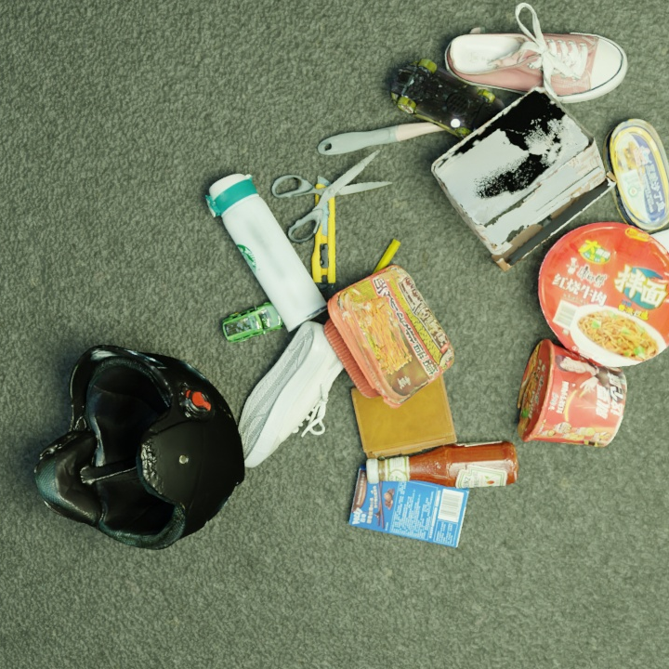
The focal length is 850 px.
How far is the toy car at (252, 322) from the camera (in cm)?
119.9
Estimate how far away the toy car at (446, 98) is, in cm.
110.5
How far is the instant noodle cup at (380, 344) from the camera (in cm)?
112.8
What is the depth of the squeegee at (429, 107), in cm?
115.1
